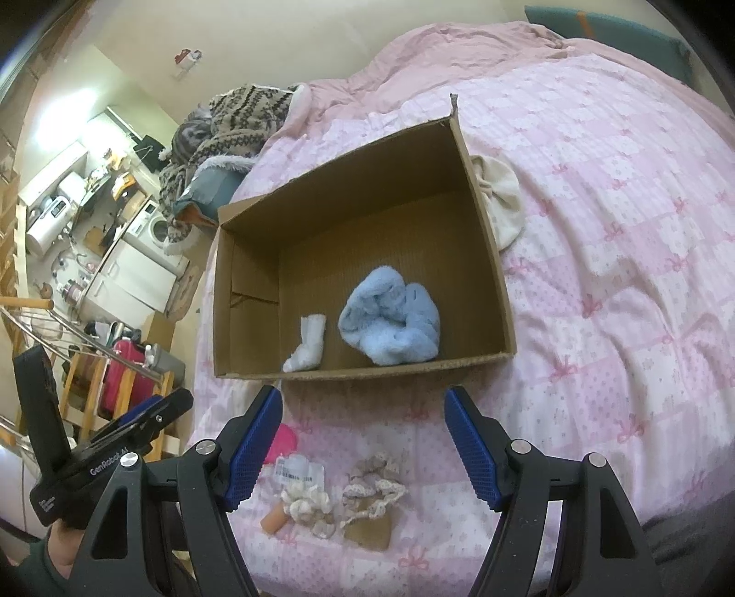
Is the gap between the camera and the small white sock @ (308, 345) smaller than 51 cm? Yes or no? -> yes
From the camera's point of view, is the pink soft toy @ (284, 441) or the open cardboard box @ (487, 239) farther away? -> the pink soft toy
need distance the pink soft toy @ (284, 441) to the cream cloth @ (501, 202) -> 35.9 cm
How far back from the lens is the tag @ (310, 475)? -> 24.5 cm
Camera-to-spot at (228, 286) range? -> 30.4 cm
